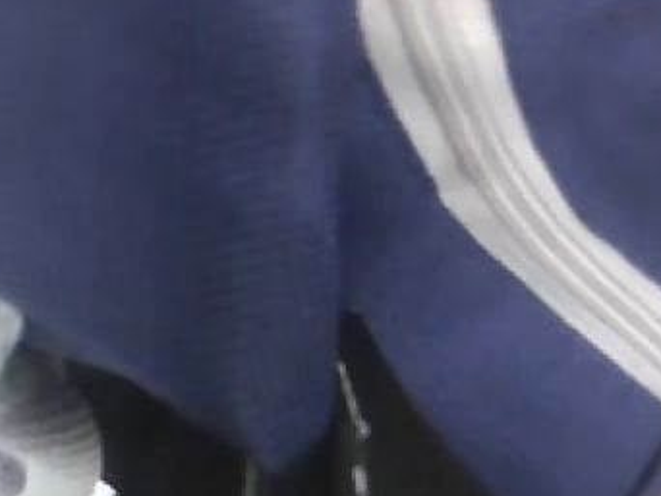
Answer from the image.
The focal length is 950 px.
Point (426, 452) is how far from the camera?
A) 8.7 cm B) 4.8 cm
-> A) 8.7 cm
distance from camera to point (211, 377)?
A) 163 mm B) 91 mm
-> B) 91 mm
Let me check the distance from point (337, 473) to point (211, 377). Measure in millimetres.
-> 15 mm
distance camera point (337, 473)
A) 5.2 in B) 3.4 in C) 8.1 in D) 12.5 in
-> B) 3.4 in
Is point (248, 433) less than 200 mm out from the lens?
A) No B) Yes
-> B) Yes
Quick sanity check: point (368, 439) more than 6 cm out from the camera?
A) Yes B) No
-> A) Yes
